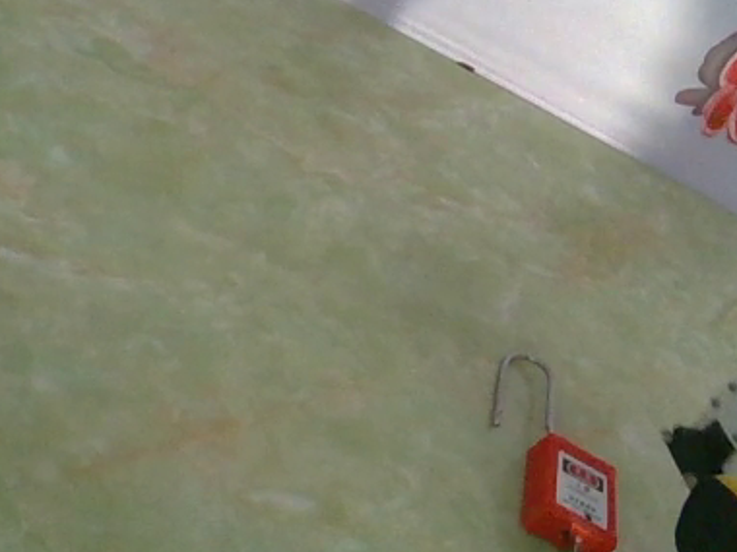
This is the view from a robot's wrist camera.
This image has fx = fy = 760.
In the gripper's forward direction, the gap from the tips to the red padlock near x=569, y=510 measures 16.9 centimetres.
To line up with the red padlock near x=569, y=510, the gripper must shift right.
